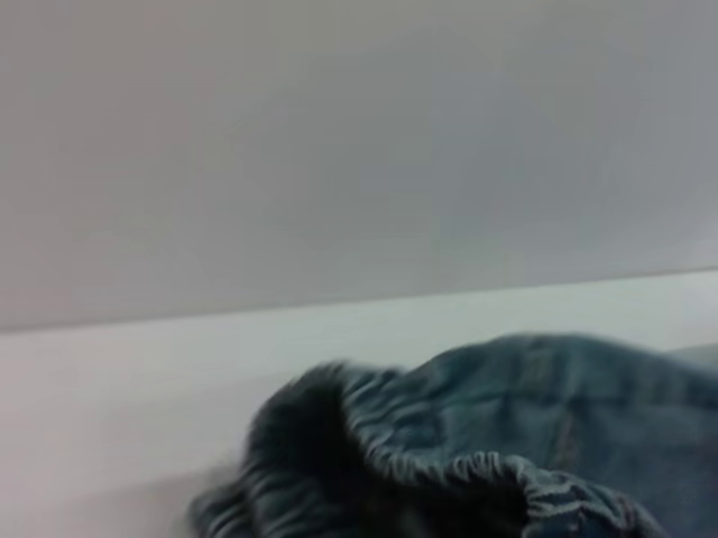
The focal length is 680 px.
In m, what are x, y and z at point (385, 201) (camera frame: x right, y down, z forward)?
(0.023, -0.048, 0.463)

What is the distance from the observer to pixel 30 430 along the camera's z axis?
0.350 meters

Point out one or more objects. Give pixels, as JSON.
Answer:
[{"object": "bunched waistband", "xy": [449, 460]}]

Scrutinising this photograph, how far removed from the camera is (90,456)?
1.127 ft

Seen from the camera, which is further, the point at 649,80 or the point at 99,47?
the point at 649,80

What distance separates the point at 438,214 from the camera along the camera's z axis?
0.491 metres

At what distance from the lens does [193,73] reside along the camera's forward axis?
356 mm

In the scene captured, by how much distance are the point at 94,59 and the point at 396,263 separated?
252 millimetres

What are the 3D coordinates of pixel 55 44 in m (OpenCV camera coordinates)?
(-0.138, -0.107, 0.322)

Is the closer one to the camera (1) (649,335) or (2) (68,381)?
(2) (68,381)

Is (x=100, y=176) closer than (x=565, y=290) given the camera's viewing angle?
Yes

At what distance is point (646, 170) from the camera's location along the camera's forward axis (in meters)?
0.545

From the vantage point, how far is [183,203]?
1.321 ft

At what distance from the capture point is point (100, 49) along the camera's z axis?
332mm

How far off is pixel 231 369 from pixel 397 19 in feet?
0.738

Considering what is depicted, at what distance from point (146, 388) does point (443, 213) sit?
9.30 inches

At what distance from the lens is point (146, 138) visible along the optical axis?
36.9 cm

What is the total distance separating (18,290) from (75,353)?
4.8cm
